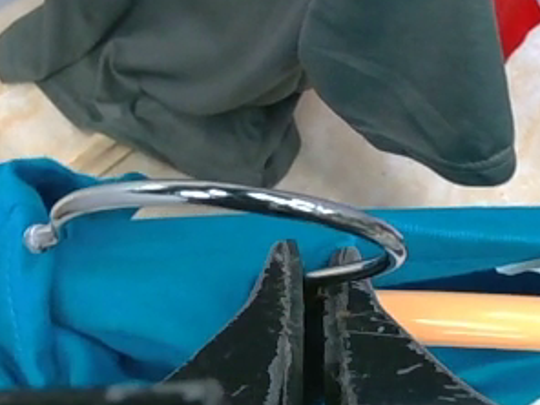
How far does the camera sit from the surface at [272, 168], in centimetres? 64.5
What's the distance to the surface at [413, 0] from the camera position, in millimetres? 310
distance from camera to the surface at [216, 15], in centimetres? 55.9
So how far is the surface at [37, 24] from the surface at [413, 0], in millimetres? 489
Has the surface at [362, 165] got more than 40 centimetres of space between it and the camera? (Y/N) Y
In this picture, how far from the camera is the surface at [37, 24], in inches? 27.4
